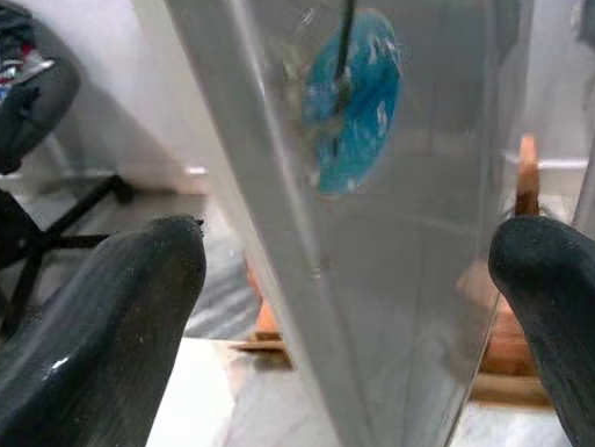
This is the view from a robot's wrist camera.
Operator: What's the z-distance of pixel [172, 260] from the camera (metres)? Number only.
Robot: 0.085
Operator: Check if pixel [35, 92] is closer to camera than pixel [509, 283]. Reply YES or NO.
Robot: NO.
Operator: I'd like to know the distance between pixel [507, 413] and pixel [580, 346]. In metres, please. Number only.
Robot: 0.847
